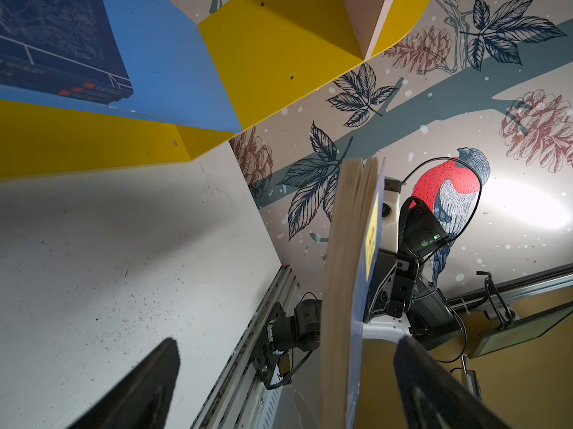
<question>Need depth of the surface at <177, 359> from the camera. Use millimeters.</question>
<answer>96 millimeters</answer>
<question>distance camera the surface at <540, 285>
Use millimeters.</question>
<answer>688 millimeters</answer>
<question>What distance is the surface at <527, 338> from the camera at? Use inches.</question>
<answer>28.6 inches</answer>
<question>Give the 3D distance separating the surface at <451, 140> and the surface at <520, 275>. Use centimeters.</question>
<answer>43.4 centimeters</answer>
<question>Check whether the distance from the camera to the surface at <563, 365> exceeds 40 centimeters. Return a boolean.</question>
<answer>true</answer>
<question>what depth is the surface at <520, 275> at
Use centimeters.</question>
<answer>71.8 centimeters</answer>
